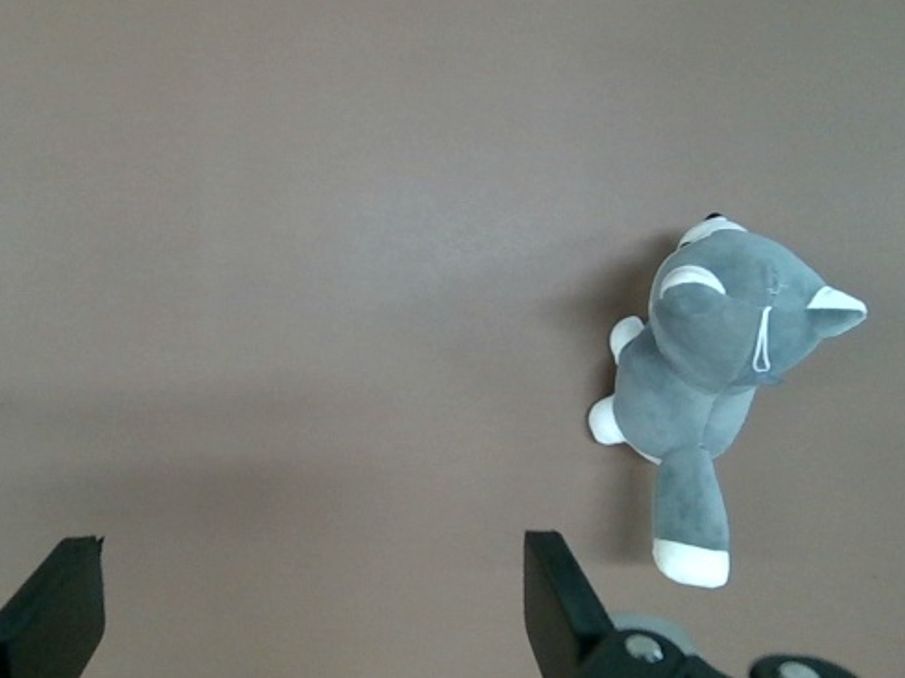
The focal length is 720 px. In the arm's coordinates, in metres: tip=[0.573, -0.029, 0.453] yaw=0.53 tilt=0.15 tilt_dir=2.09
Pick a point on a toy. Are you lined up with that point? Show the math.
Toy: pixel (739, 309)
Going straight down, the gripper lands at: (343, 372)
Error right in the picture ≈ 0.271 m
Error up in the picture ≈ 0.051 m
Picture right, in the arm's axes = (cos(yaw), sin(yaw)) = (cos(0.53), sin(0.53)) = (0.863, 0.506)
Picture up, in the arm's axes = (-sin(yaw), cos(yaw)) = (-0.506, 0.863)
Move = error right × picture right + error up × picture up = 0.271 × (0.863, 0.506) + 0.051 × (-0.506, 0.863) = (0.208, 0.181) m
Target = tip + move = (0.573, -0.029) + (0.208, 0.181) = (0.781, 0.152) m
Length of the move = √(0.208² + 0.181²) = 0.276 m
Lined up (within 0.02 m)? 0.276 ≥ 0.02, so no
